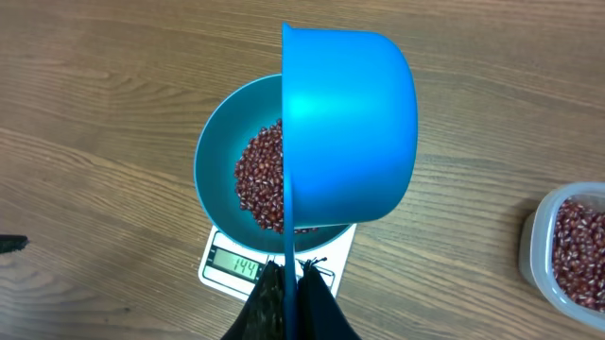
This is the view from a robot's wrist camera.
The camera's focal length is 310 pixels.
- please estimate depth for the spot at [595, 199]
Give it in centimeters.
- The camera is 26.6 centimeters from the spot at [595, 199].
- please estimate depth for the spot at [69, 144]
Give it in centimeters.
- The camera is 43.1 centimeters from the spot at [69, 144].
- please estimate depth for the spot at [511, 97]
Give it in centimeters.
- The camera is 35.7 centimeters from the spot at [511, 97].
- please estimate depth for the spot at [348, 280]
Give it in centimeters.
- The camera is 33.4 centimeters from the spot at [348, 280].
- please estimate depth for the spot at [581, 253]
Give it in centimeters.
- The camera is 28.6 centimeters from the spot at [581, 253].
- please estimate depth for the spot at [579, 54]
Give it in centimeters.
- The camera is 35.9 centimeters from the spot at [579, 54].
